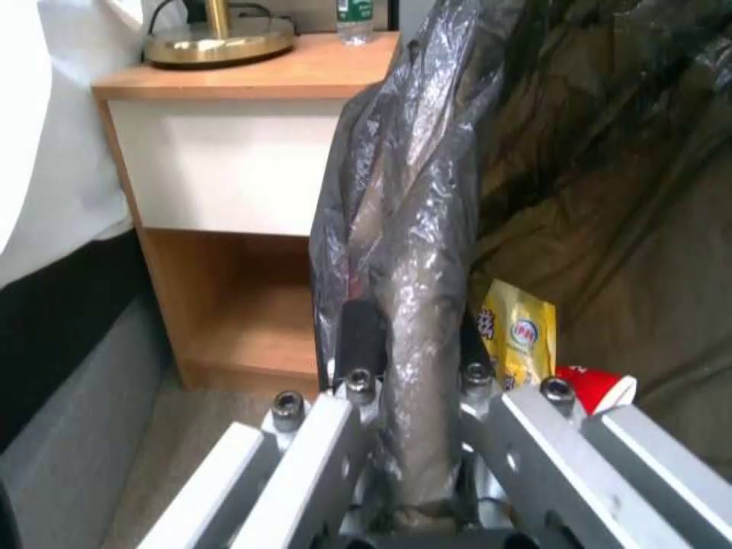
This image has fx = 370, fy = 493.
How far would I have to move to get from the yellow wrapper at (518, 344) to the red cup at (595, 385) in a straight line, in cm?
roughly 4.7 cm
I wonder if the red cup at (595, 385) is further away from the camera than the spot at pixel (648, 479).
Yes
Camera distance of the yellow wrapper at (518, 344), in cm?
About 24.9 cm from the camera.
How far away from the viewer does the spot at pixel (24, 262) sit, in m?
Depth: 0.387 m.
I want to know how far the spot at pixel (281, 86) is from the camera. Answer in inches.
The depth is 16.3 in.
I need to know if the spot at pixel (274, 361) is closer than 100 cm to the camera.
Yes
